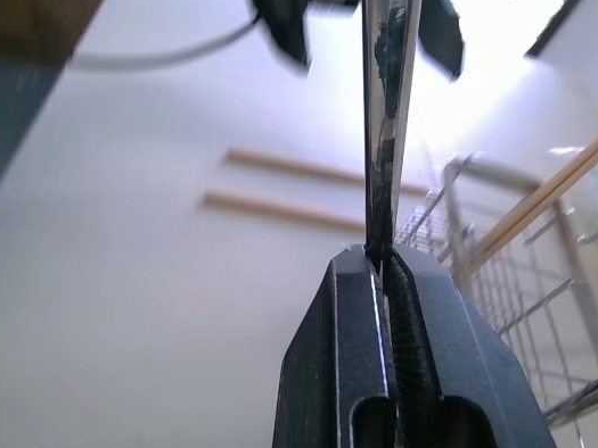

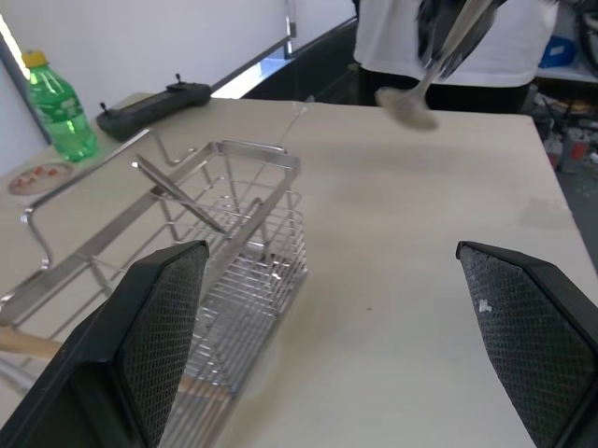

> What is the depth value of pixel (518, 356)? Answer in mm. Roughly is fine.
Somewhere near 77 mm.
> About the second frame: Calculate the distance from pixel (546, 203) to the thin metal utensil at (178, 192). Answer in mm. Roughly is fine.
approx 415 mm
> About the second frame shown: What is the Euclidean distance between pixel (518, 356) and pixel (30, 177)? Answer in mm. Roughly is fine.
approx 660 mm
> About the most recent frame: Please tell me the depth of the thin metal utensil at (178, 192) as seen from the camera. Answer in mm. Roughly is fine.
Roughly 266 mm from the viewpoint.
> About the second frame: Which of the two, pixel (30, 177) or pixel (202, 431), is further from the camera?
The farther one is pixel (30, 177).
